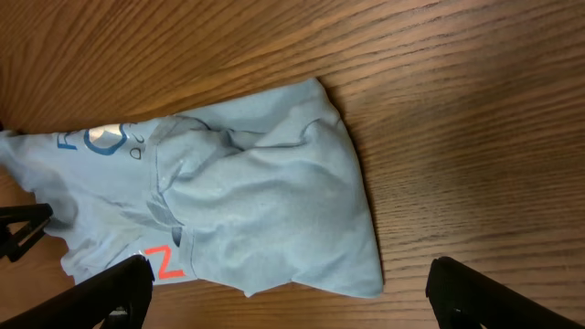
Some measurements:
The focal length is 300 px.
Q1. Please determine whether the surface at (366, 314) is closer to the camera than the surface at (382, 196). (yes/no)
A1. No.

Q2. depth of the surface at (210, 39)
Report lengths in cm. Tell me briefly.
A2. 23.5 cm or so.

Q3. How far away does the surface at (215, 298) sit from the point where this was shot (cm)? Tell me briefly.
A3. Estimated at 34.3 cm.

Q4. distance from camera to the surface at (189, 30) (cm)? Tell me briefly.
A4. It's roughly 24.1 cm from the lens.

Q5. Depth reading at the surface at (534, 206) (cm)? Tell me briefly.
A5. Close to 17.5 cm.

